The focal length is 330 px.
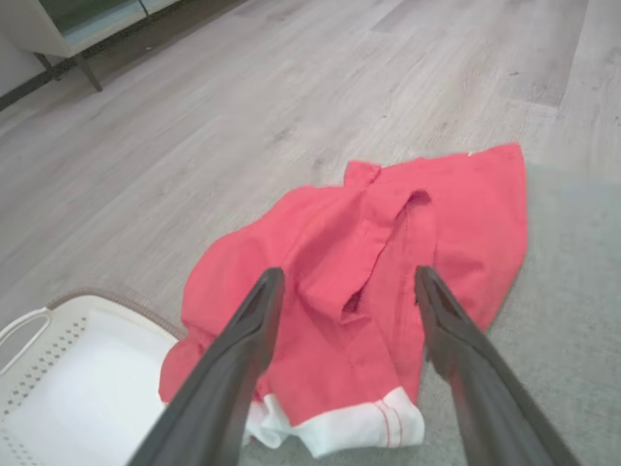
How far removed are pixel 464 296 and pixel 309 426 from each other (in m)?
0.093

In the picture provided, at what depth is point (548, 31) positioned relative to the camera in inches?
42.68

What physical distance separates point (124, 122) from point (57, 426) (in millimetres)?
976

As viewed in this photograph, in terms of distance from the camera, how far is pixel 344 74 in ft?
3.634

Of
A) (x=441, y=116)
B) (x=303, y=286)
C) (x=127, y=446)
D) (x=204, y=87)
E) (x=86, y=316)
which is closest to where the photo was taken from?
(x=303, y=286)

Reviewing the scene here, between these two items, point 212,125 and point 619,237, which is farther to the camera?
point 212,125

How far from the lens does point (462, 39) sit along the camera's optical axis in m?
1.138

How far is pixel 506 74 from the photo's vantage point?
3.136 ft

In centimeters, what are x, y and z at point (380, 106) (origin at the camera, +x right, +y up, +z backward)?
(20.7, 37.0, -95.9)

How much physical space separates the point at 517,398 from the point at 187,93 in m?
1.354

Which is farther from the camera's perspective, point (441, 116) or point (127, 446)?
point (441, 116)

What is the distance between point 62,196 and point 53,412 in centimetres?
67.3

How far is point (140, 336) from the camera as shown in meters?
0.502

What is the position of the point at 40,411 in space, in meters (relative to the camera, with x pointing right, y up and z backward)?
(-0.397, -0.262, -0.490)

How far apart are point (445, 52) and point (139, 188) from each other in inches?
41.83

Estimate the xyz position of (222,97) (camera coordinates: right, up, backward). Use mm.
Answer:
(-290, 453, -1150)

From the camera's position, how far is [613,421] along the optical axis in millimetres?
116

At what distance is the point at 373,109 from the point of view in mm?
958

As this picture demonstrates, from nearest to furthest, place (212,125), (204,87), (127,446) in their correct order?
(127,446), (212,125), (204,87)

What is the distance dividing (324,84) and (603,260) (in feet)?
3.473

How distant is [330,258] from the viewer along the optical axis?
164 mm

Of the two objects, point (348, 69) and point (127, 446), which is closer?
point (127, 446)

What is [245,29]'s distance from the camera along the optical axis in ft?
4.934
